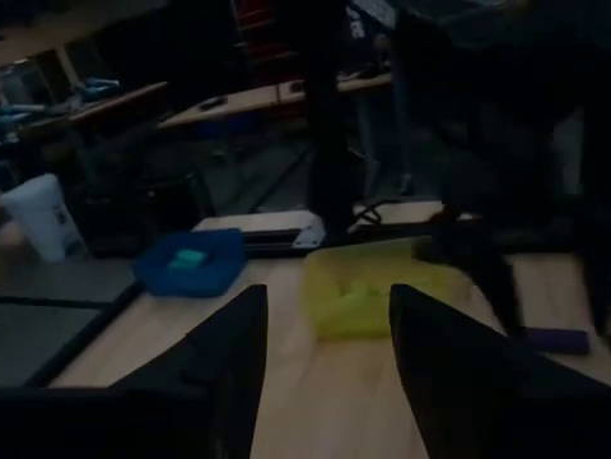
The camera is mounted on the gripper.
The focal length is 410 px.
Looking at this photo, what's the depth of the spot at (364,61)?
[1] 40ft
[2] 87ft
[3] 9ft
[4] 19ft
-> 3
From where this photo was taken, how far away is the spot at (522,41)?
[1] 9ft
[2] 2ft
[3] 4ft
[4] 1ft
-> 4
Distance of the spot at (259,163) from the lens?
[1] 62ft
[2] 29ft
[3] 13ft
[4] 134ft
-> 3
Depth to the spot at (10,114), please.
[1] 11ft
[2] 17ft
-> 1
Which of the spot at (360,203) and the spot at (363,409) is at the front, depth-wise?
[1] the spot at (363,409)
[2] the spot at (360,203)
-> 1
